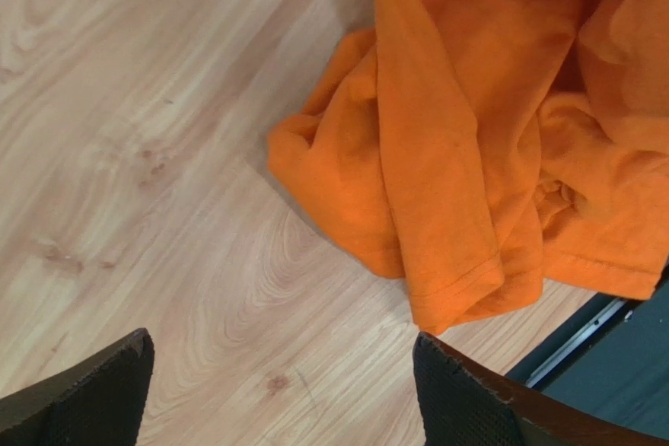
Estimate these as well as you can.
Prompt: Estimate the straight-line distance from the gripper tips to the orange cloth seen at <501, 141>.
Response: My estimate: 18.6 cm.

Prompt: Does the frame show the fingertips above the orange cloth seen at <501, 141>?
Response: No.

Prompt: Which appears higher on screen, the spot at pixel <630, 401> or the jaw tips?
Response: The jaw tips are higher in the photo.

